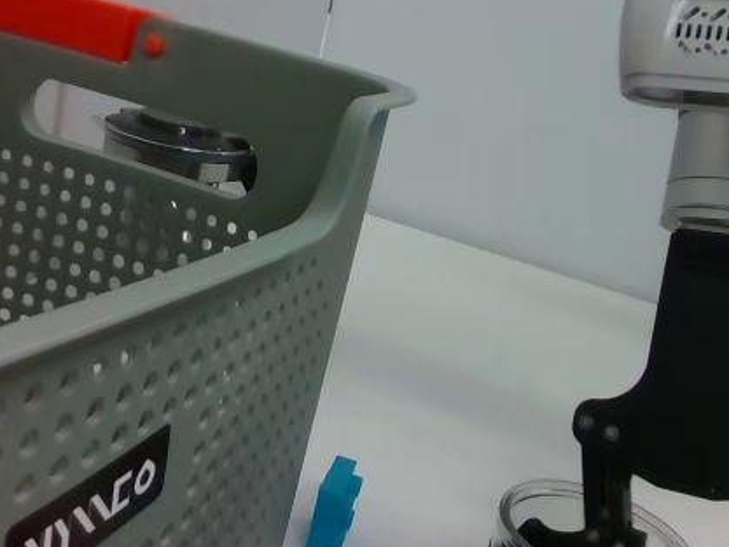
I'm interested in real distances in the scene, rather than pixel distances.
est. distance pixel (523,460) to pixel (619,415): 19.1 cm
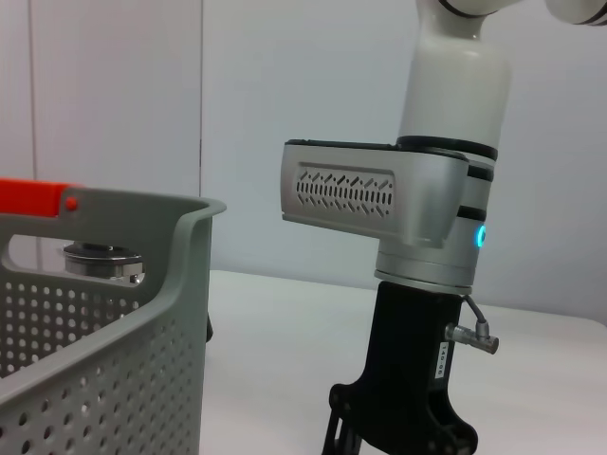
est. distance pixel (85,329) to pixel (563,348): 54.0 cm
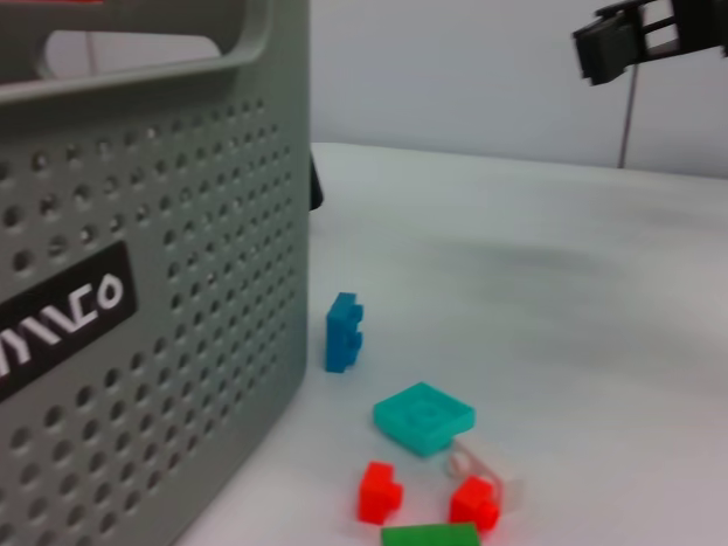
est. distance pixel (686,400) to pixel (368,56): 61.8 cm
